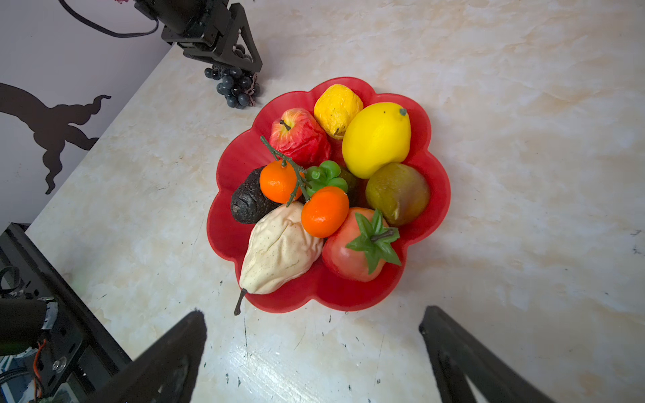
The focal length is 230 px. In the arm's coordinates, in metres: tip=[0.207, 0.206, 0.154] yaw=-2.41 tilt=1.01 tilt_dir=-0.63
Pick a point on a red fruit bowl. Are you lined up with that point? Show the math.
Red fruit bowl: at (341, 294)
Where the gripper would land if lowered straight down: (363, 328)
Gap right in the picture ≈ -0.010 m
Gap up in the picture ≈ 0.023 m
Picture right, in the arm's axes = (cos(yaw), sin(yaw)) = (cos(-2.41), sin(-2.41)) = (-0.744, -0.668)
Picture up, in the arm's axes = (-sin(yaw), cos(yaw)) = (0.668, -0.744)
Move = gap right × picture right + gap up × picture up = -0.010 × (-0.744, -0.668) + 0.023 × (0.668, -0.744) = (0.023, -0.010) m
Goal = tip + move = (0.207, 0.206) + (0.023, -0.010) = (0.230, 0.196) m
Distance to move = √(0.023² + (-0.010)²) = 0.025 m
Lined up (within 0.02 m)? 0.025 ≥ 0.02, so no
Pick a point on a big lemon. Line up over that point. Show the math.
Big lemon: at (377, 135)
Where the gripper would land if lowered straight down: (363, 328)
Gap right in the picture ≈ 0.038 m
Gap up in the picture ≈ 0.141 m
Picture right, in the arm's axes = (cos(yaw), sin(yaw)) = (cos(-2.41), sin(-2.41)) = (-0.744, -0.668)
Picture up, in the arm's axes = (-sin(yaw), cos(yaw)) = (0.668, -0.744)
Move = gap right × picture right + gap up × picture up = 0.038 × (-0.744, -0.668) + 0.141 × (0.668, -0.744) = (0.066, -0.130) m
Goal = tip + move = (0.207, 0.206) + (0.066, -0.130) = (0.273, 0.076) m
Distance to move = √(0.066² + (-0.130)²) = 0.146 m
Lined up before moving (within 0.02 m)? 0.146 ≥ 0.02, so no
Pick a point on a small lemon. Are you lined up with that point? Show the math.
Small lemon: at (339, 104)
Where the gripper would land if lowered straight down: (363, 328)
Gap right in the picture ≈ 0.003 m
Gap up in the picture ≈ 0.200 m
Picture right, in the arm's axes = (cos(yaw), sin(yaw)) = (cos(-2.41), sin(-2.41)) = (-0.744, -0.668)
Picture up, in the arm's axes = (-sin(yaw), cos(yaw)) = (0.668, -0.744)
Move = gap right × picture right + gap up × picture up = 0.003 × (-0.744, -0.668) + 0.200 × (0.668, -0.744) = (0.131, -0.151) m
Goal = tip + move = (0.207, 0.206) + (0.131, -0.151) = (0.338, 0.055) m
Distance to move = √(0.131² + (-0.151)²) = 0.200 m
Lined up (within 0.02 m)? 0.200 ≥ 0.02, so no
